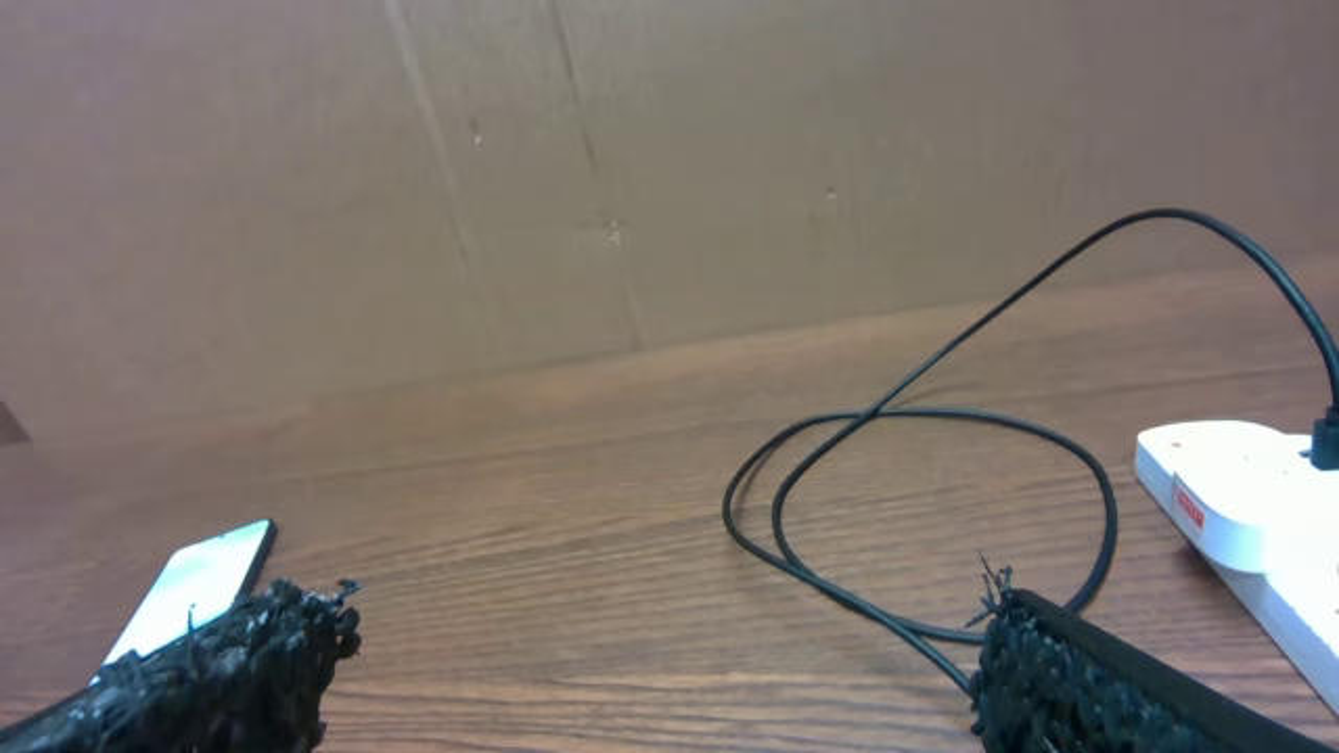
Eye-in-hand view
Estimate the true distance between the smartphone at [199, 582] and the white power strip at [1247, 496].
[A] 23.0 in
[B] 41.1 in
A
